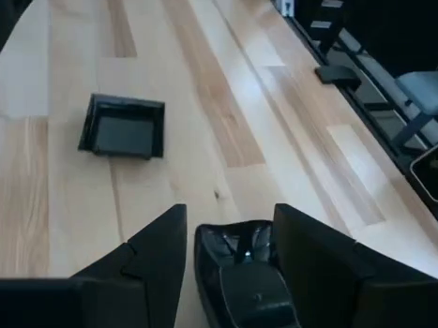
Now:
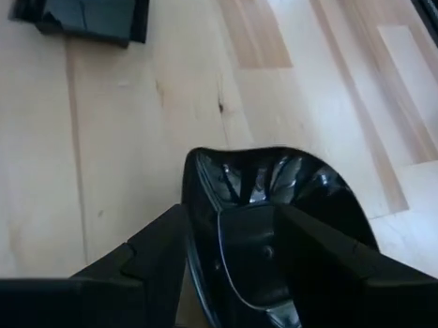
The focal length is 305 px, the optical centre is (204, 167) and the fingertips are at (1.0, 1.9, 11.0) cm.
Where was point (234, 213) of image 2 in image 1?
[232, 269]
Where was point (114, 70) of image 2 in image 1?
[142, 176]
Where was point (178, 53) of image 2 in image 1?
[184, 161]
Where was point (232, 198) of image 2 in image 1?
[231, 255]
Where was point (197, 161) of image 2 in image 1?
[202, 234]
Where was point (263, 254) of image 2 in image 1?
[254, 299]
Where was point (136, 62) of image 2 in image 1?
[156, 169]
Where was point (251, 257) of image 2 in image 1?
[247, 301]
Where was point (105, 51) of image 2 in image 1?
[135, 163]
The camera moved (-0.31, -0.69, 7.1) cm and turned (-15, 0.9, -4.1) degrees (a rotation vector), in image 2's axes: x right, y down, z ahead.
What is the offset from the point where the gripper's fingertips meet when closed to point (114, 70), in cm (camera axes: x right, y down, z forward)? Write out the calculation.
Match in image 1: (142, 176)
Lens distortion: small
Without the rotation = (142, 176) rotated by (15, -0.9, 4.1) degrees = (138, 90)
Disparity in x = 138 − 114 = 24 px
Pixels from centre = 138 − 204 = -66 px
Depth = (focal length × move right − pixels from centre × move ahead) / disparity = (305 × (-0.31) − (-66) × 7.1) / 24 = (-94.55 − (-468.6)) / 24 = 374.05 / 24 = 15.6 cm
Right of the camera = (x − centre x) × depth / focal length = (114 − 204) × 15.6 / 305 = -4.6 cm
Down from the camera = (y − centre y) × depth / focal length = (70 − 167) × 15.6 / 305 = -5.0 cm
Offset = (right, down, depth) − fingertips = (-4.6, -5.0, 15.6) − (1.0, 1.9, 11.0) = (-5.6, -6.9, 4.6) cm
Between the fingers? no
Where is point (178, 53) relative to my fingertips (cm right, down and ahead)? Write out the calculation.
Match in image 1: (184, 161)
Lens distortion: small
Without the rotation = (184, 161) rotated by (15, -0.9, 4.1) degrees = (182, 77)
Disparity in y = 77 − 53 = 24 px
Pixels from centre = 77 − 167 = -90 px
Depth = (focal length × move down − pixels from centre × move ahead) / disparity = (305 × (-0.69) − (-90) × 7.1) / 24 = (-210.45 − (-639)) / 24 = 428.55 / 24 = 17.9 cm
Right of the camera = (x − centre x) × depth / focal length = (178 − 204) × 17.9 / 305 = -1.5 cm
Down from the camera = (y − centre y) × depth / focal length = (53 − 167) × 17.9 / 305 = -6.7 cm
Offset = (right, down, depth) − fingertips = (-1.5, -6.7, 17.9) − (1.0, 1.9, 11.0) = (-2.5, -8.6, 6.9) cm
Between the fingers? no
